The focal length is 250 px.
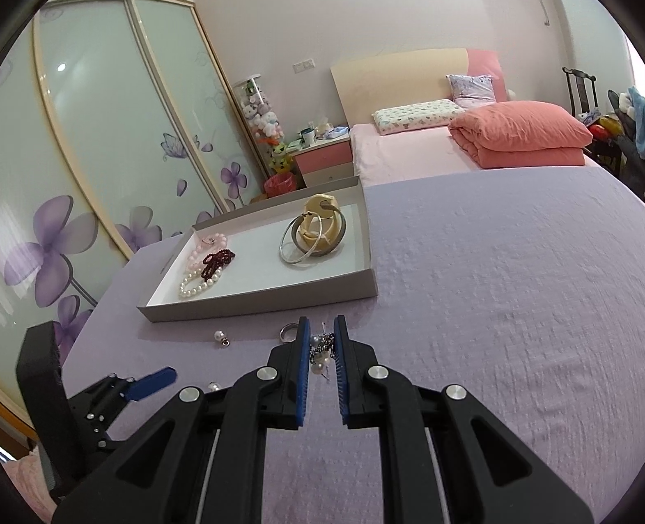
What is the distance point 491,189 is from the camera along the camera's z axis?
0.29 m

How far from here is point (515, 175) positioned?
0.30 metres

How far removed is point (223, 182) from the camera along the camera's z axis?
1.64 meters

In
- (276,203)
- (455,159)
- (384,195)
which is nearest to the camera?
(384,195)

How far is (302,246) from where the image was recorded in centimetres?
30.5

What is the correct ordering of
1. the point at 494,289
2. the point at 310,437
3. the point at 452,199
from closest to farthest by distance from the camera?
the point at 310,437, the point at 494,289, the point at 452,199

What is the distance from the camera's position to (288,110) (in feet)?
6.19

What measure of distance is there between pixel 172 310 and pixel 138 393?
128 mm

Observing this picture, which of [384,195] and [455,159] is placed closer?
[384,195]

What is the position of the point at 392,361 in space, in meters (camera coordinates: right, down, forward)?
(0.053, 0.075, 0.175)

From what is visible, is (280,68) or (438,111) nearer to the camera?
(438,111)

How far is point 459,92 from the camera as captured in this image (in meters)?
1.43

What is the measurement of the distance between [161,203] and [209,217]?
1.305ft

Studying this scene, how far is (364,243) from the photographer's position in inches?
11.21

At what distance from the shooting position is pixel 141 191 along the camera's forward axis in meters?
0.97

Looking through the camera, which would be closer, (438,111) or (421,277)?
(421,277)

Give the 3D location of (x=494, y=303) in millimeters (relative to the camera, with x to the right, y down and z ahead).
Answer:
(144, 35, 176)

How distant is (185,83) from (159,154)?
65.7 cm

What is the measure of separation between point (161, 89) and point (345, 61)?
55.07 inches

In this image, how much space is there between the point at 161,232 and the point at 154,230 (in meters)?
0.04

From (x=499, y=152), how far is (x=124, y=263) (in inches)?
64.59

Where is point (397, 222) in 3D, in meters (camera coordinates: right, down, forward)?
(0.092, -0.049, 0.301)

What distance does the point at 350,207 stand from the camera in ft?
1.17
